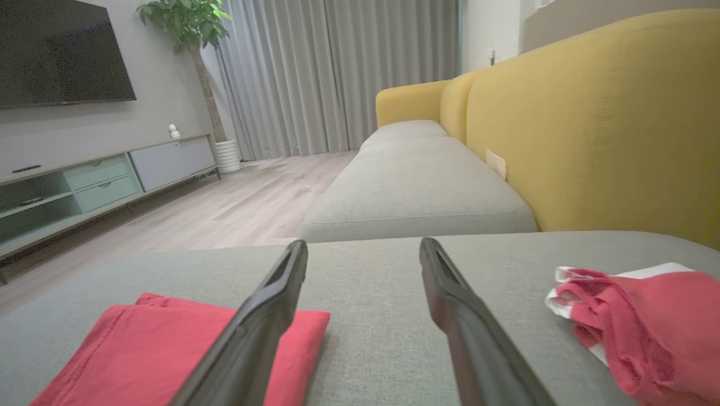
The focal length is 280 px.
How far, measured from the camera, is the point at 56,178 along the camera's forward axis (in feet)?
5.413

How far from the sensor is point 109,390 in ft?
0.638

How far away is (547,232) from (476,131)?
3.177 ft

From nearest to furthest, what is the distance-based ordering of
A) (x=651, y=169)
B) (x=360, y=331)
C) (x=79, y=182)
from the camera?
(x=360, y=331)
(x=651, y=169)
(x=79, y=182)

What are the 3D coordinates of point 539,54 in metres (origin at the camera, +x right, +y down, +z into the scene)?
(0.464, -0.384, 0.739)

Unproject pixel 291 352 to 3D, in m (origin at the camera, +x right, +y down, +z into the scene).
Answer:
(-0.057, 0.125, 0.224)

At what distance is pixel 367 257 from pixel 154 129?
10.403ft

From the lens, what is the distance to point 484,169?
2.870 ft

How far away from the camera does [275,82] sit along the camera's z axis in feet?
12.436

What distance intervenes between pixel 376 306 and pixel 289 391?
0.388 feet

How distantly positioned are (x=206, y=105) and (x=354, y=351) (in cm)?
386.6

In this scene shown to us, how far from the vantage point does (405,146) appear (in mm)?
1337

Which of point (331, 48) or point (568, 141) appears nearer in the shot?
point (568, 141)

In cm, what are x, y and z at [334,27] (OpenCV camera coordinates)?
(-30.3, -209.5, 349.2)

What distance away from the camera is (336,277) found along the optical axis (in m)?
0.353

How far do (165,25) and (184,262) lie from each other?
11.290 ft

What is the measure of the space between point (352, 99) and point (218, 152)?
1771mm

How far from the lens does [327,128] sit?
3.893 metres

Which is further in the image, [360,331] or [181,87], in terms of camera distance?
[181,87]

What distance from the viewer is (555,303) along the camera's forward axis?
241 millimetres

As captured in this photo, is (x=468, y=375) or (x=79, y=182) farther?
(x=79, y=182)

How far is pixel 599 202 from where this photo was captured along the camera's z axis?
501 millimetres

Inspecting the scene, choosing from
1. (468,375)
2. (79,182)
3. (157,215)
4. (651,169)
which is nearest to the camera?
(468,375)
